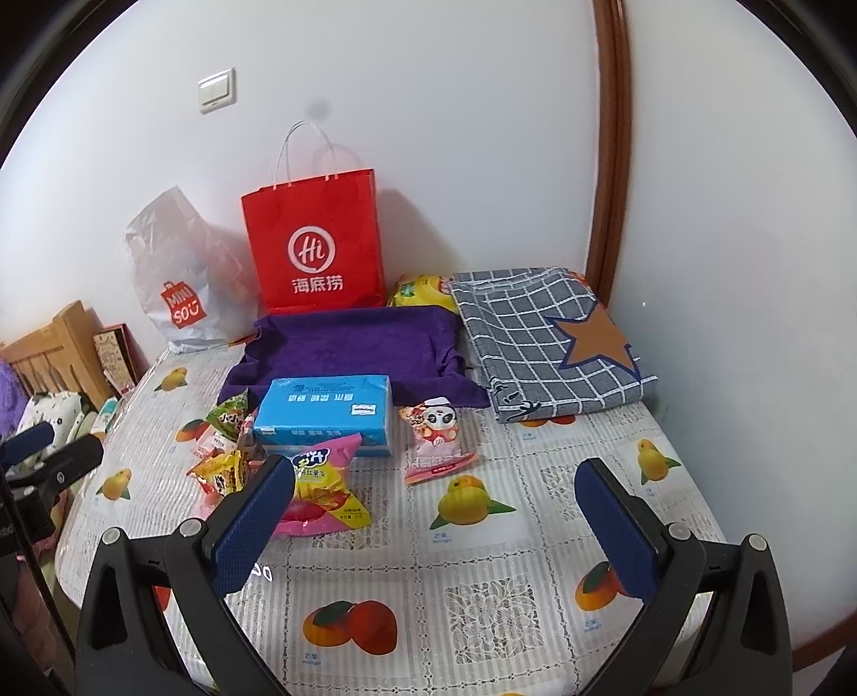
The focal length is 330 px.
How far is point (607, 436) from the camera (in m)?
0.380
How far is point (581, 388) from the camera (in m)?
0.424
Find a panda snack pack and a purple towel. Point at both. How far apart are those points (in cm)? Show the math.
Panda snack pack: pixel (438, 455), depth ≈ 32.9 cm
Purple towel: pixel (408, 344), depth ≈ 53.7 cm
Gap in the image plane ≈ 13.4 cm
Depth gap = 53.7 - 32.9 = 20.8 cm
Straight-line distance = sqrt(gap in the image plane^2 + depth gap^2) = sqrt(13.4^2 + 20.8^2) = 24.7 cm
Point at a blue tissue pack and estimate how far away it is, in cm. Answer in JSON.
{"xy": [301, 411], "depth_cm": 34.1}
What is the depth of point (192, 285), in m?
0.456
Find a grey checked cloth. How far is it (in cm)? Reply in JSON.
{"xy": [507, 308], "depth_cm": 57.3}
